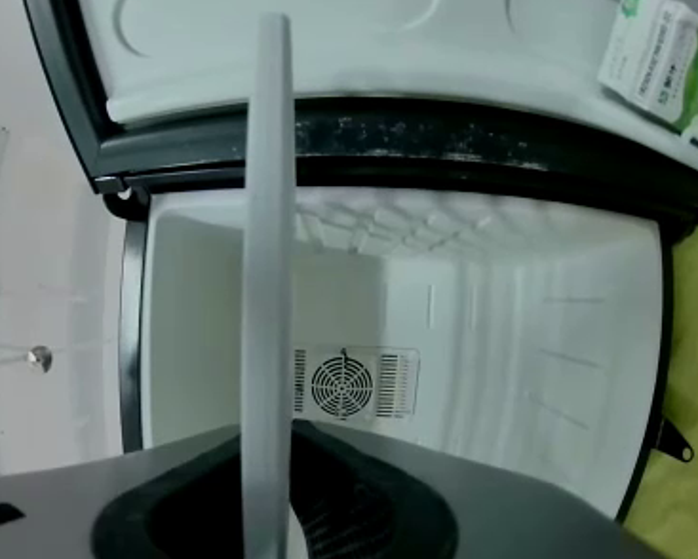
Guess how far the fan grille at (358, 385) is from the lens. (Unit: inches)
~14.1 in.
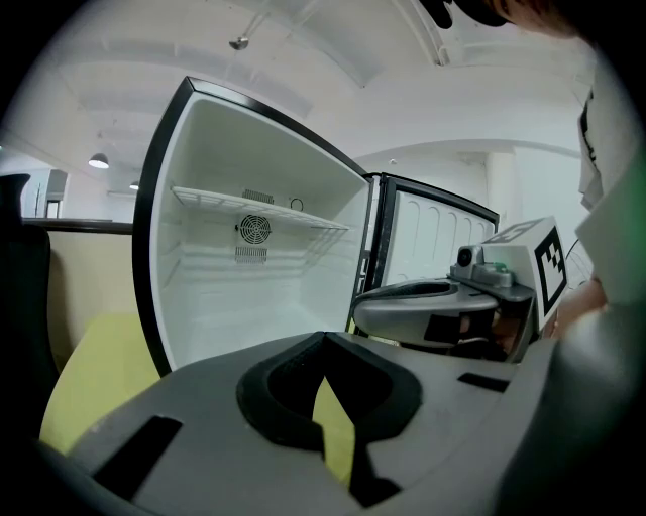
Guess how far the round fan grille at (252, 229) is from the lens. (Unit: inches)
~14.1 in.
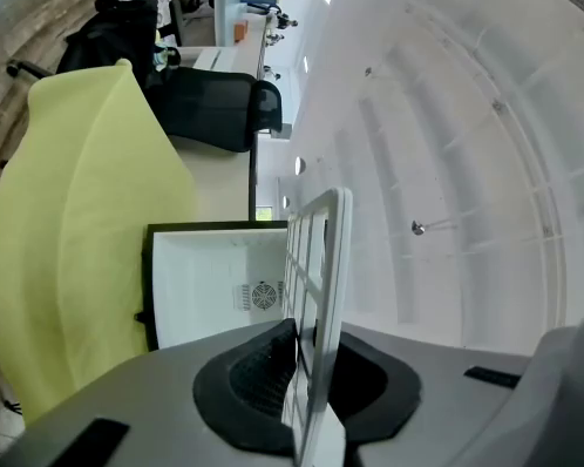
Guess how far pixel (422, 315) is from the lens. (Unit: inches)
~84.8 in.
